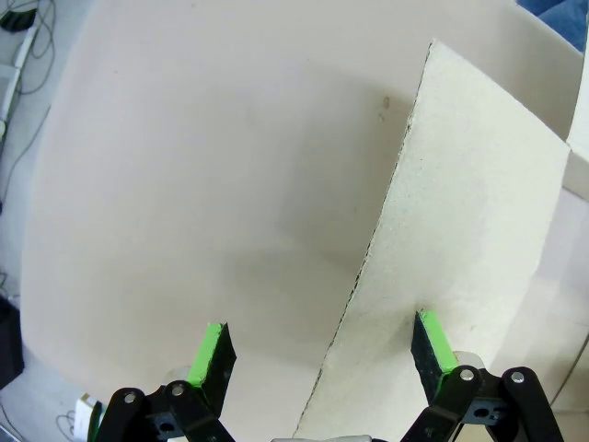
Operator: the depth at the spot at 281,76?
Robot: Close to 25.6 cm.
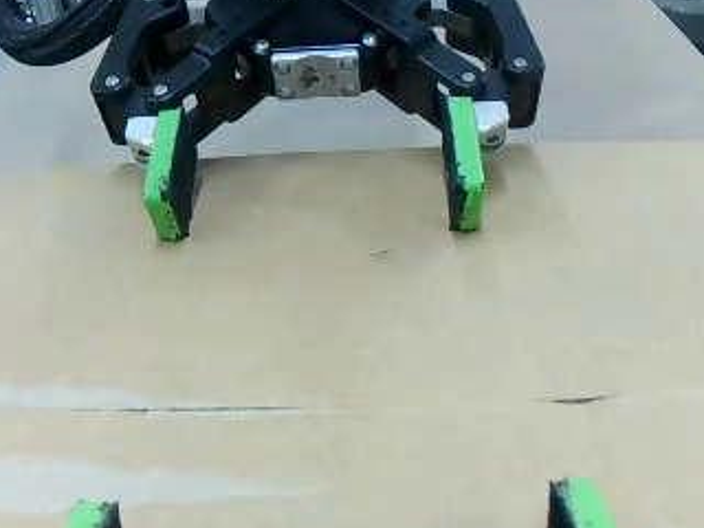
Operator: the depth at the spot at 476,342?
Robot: Close to 21.3 cm.
